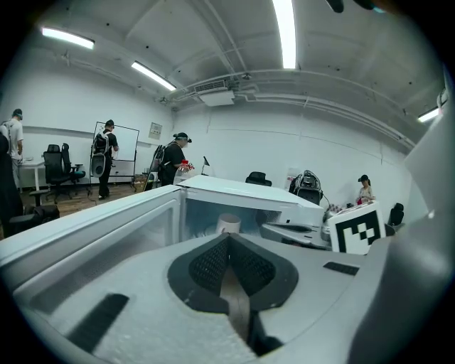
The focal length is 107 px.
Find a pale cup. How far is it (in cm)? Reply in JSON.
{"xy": [228, 225], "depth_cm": 34.1}
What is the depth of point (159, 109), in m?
3.089
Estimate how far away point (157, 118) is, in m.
3.158
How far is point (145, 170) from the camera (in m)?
3.311
